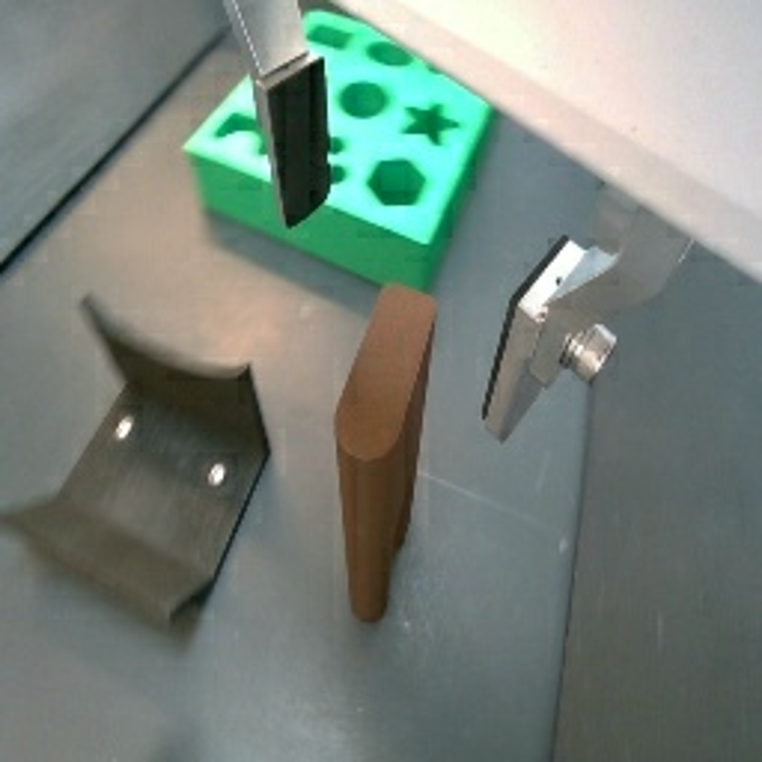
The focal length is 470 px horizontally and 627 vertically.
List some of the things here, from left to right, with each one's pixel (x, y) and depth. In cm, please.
1. dark metal bracket: [153, 507]; 30.0 cm
2. brown wooden block: [379, 409]; 16.4 cm
3. green shape sorter block: [406, 138]; 41.4 cm

